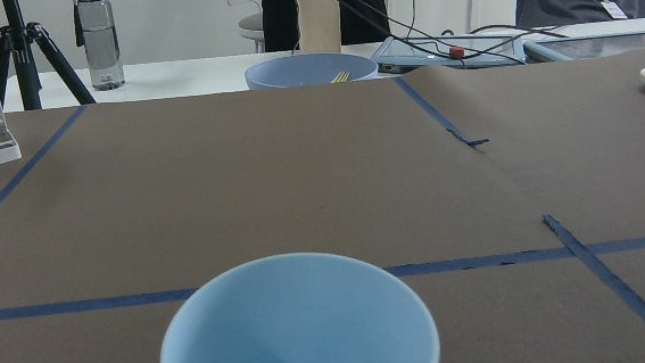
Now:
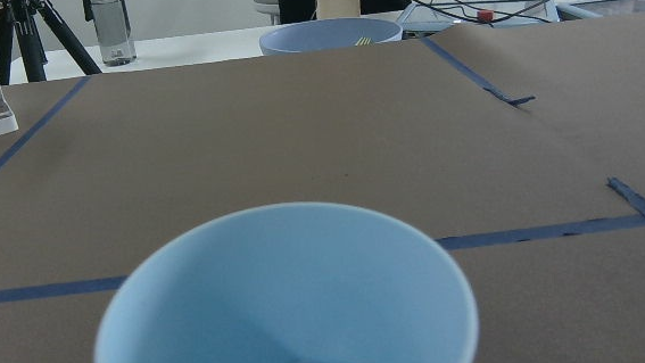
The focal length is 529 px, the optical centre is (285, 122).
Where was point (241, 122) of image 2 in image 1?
[229, 155]
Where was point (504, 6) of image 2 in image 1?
[475, 42]
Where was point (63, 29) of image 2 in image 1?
[58, 57]
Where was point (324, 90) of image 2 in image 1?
[305, 126]
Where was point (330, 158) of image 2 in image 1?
[308, 192]
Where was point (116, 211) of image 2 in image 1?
[118, 237]
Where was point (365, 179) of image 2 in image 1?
[338, 211]
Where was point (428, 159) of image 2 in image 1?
[393, 195]
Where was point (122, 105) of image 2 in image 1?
[118, 136]
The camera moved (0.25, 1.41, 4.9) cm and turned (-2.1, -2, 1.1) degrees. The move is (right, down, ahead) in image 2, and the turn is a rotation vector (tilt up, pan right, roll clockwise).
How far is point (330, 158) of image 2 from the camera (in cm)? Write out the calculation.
Match in image 1: (308, 192)
Lens distortion: small
Without the rotation = (308, 192) rotated by (2.1, 2, -1.1) degrees = (328, 172)
Parallax in y = 172 - 158 = 14 px
Pixels from centre = 172 - 122 = 50 px
Depth = (focal length * move down - pixels from centre * move ahead) / parallax = (529 * 1.41 - 50 * 4.9) / 14 = (745.89 - 245) / 14 = 500.89 / 14 = 35.8 cm
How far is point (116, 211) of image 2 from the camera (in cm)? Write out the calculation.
Match in image 1: (118, 237)
Lens distortion: small
Without the rotation = (118, 237) rotated by (2.1, 2, -1.1) degrees = (141, 219)
Parallax in x = 141 - 116 = 25 px
Pixels from centre = 141 - 285 = -144 px
Depth = (focal length * move right - pixels from centre * move ahead) / parallax = (529 * 0.25 - (-144) * 4.9) / 25 = (132.25 - (-705.6)) / 25 = 837.85 / 25 = 33.5 cm
